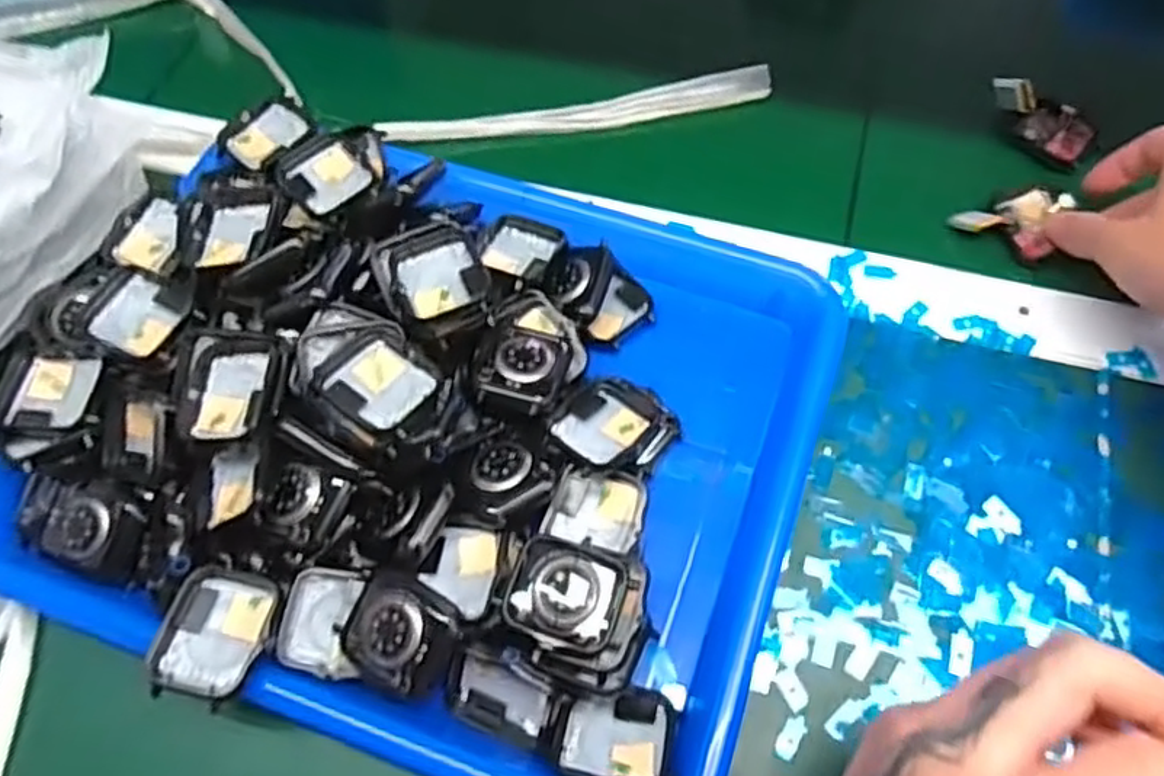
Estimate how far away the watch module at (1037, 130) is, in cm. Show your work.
Opposite edges: (991, 85), (1092, 147)
Physical size ~ 6.6 cm
Size in pixels = sqrt((1092 - 991)**2 + (147 - 85)**2) = 119 px
Focal length ~ 840 px
Distance = focal length * physical size / size in pixels = 840 * 6.6 / 119 = 46.6 cm
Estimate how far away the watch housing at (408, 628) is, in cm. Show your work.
Opposite edges: (422, 585), (371, 687)
Physical size ~ 4.2 cm
Size in pixels = sqrt((422 - 371)**2 + (687 - 585)**2) = 114 px
Distance = focal length * physical size / size in pixels = 840 * 4.2 / 114 = 30.9 cm
